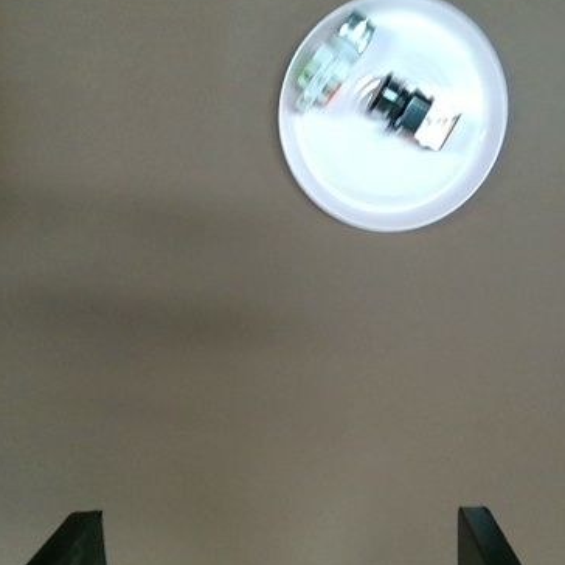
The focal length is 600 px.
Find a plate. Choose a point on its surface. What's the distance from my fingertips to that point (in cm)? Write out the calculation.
Where the fingertips would meet: at (280, 520), depth ≈ 16.4 cm
Plate: at (396, 188), depth ≈ 51.4 cm
Forward = object depth − fingertip depth = 51.4 − 16.4 = 35.0 cm
Right of the fingertips ≈ 7.6 cm
Down from the fingertips ≈ -15.7 cm
Straight-line distance = √(forward² + right² + down²) = √(35.0² + 7.6² + (-15.7)²) = 39.1 cm
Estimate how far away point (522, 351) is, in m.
0.557
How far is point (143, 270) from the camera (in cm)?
53.0
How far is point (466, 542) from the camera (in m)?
0.140
